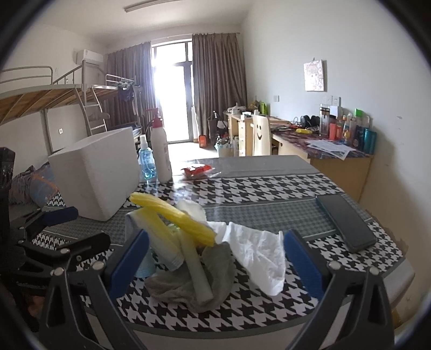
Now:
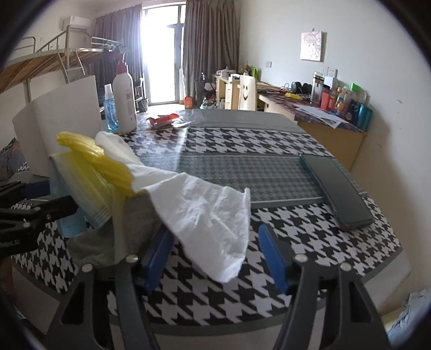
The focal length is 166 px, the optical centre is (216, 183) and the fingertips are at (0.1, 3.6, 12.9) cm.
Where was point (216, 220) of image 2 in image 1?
[261, 256]
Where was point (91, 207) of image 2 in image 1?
[170, 254]
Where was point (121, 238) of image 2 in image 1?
[201, 276]
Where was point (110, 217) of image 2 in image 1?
[183, 260]
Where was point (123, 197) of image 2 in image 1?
[193, 244]
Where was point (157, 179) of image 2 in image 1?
[223, 234]
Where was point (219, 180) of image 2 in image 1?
[257, 226]
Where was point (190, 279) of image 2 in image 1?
[249, 297]
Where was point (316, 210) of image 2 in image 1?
[331, 240]
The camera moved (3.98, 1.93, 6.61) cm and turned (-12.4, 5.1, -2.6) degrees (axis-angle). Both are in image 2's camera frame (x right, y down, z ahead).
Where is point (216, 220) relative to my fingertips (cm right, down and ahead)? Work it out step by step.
Same point in image 1: (261, 256)
Lens distortion: too large to triangulate
Depth ≈ 16.0 cm
Right of the camera = (x - centre x) × depth / focal length = (216 - 216) × 16.0 / 166 = 0.0 cm
Down from the camera = (y - centre y) × depth / focal length = (220 - 183) × 16.0 / 166 = 3.6 cm
Offset = (right, down, depth) - fingertips = (0.0, 3.6, 16.0) - (0.1, 3.6, 12.9) = (-0.1, 0.0, 3.1) cm
Between the fingers? no
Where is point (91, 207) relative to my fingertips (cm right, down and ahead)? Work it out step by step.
Same point in image 1: (170, 254)
Lens distortion: too large to triangulate
Depth ≈ 11.8 cm
Right of the camera ≈ -11.4 cm
Down from the camera ≈ 2.2 cm
Offset = (right, down, depth) - fingertips = (-11.4, 2.2, 11.8) - (0.1, 3.6, 12.9) = (-11.5, -1.4, -1.1) cm
Between the fingers? no
